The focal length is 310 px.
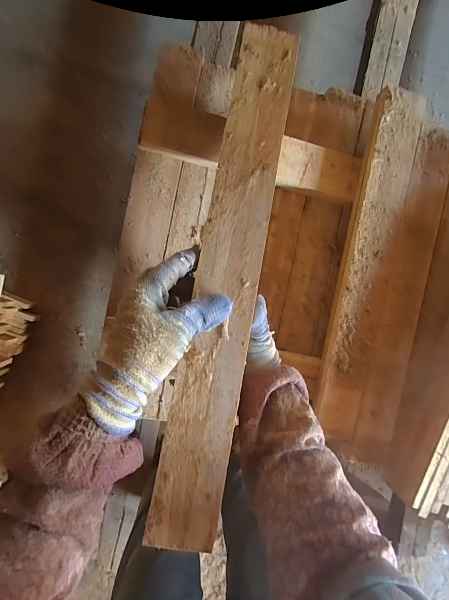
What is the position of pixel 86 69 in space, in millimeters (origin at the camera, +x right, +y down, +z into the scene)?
(-441, -735, 991)

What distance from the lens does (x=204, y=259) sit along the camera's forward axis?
0.993ft

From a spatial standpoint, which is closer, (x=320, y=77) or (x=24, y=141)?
(x=24, y=141)

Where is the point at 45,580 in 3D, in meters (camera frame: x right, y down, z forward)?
(-0.120, 0.188, 0.209)

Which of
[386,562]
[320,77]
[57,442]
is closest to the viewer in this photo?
[57,442]

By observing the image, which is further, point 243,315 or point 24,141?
point 24,141

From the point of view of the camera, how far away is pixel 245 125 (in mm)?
329

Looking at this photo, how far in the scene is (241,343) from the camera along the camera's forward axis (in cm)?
29.3

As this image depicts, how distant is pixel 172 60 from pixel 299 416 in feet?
1.664

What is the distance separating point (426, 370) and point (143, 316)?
1.442ft

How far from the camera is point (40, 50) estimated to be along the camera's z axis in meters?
0.974

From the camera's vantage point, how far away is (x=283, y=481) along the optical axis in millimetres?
294

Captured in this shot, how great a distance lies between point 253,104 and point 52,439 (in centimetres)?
36.1

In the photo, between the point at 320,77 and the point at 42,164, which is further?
the point at 320,77

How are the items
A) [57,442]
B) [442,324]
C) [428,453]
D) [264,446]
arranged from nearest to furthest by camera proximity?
1. [57,442]
2. [264,446]
3. [428,453]
4. [442,324]

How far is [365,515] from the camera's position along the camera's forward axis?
275 mm

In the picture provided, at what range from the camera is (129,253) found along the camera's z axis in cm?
44.0

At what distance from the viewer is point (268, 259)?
1.557 feet

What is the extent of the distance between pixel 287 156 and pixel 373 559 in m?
0.460

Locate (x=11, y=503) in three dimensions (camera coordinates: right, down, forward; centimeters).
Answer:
(-14.0, 13.3, 20.3)

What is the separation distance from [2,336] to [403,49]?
1507 millimetres

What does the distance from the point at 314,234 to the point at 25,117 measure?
1.016 m

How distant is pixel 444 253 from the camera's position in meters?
0.473
